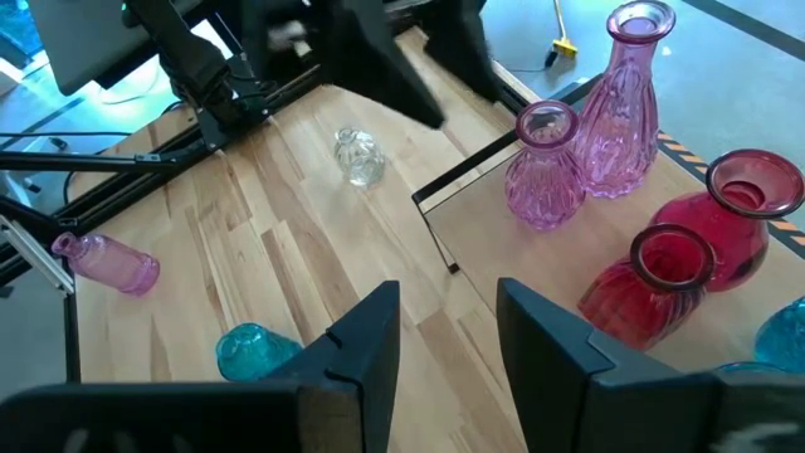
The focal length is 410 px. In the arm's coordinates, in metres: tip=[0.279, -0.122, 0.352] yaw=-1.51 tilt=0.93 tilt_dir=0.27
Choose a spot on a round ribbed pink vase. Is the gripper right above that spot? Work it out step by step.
Round ribbed pink vase: at (544, 183)
Going straight down, the gripper lands at: (520, 421)
Error right in the image ~ 0.045 m
Error up in the image ~ 0.137 m
Image right, in the arm's axes = (cos(yaw), sin(yaw)) = (cos(-1.51), sin(-1.51)) = (0.061, -0.998)
Image up, in the arm's axes = (-sin(yaw), cos(yaw)) = (0.998, 0.061)
Move = error right * image right + error up * image up = 0.045 * (0.061, -0.998) + 0.137 * (0.998, 0.061) = (0.139, -0.037) m
New position = tip + move = (0.279, -0.122) + (0.139, -0.037) = (0.418, -0.159) m
Distance to move = sqrt(0.139**2 + (-0.037)**2) = 0.144 m
Lined up (within 0.02 m)? 0.144 >= 0.02, so no
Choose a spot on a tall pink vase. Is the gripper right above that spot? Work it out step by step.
Tall pink vase: at (616, 150)
Going straight down, the gripper lands at: (520, 421)
Error right in the image ~ 0.101 m
Error up in the image ~ 0.160 m
Image right, in the arm's axes = (cos(yaw), sin(yaw)) = (cos(-1.51), sin(-1.51)) = (0.061, -0.998)
Image up, in the arm's axes = (-sin(yaw), cos(yaw)) = (0.998, 0.061)
Move = error right * image right + error up * image up = 0.101 * (0.061, -0.998) + 0.160 * (0.998, 0.061) = (0.166, -0.091) m
New position = tip + move = (0.279, -0.122) + (0.166, -0.091) = (0.445, -0.213) m
Distance to move = sqrt(0.166**2 + (-0.091)**2) = 0.189 m
Lined up (within 0.02 m)? 0.189 >= 0.02, so no
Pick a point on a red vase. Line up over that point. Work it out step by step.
Red vase: at (756, 184)
Going straight down, the gripper lands at: (520, 421)
Error right in the image ~ 0.150 m
Error up in the image ~ 0.091 m
Image right, in the arm's axes = (cos(yaw), sin(yaw)) = (cos(-1.51), sin(-1.51)) = (0.061, -0.998)
Image up, in the arm's axes = (-sin(yaw), cos(yaw)) = (0.998, 0.061)
Move = error right * image right + error up * image up = 0.150 * (0.061, -0.998) + 0.091 * (0.998, 0.061) = (0.100, -0.144) m
New position = tip + move = (0.279, -0.122) + (0.100, -0.144) = (0.379, -0.266) m
Distance to move = sqrt(0.100**2 + (-0.144)**2) = 0.175 m
Lined up before the move (within 0.02 m)? 0.175 >= 0.02, so no
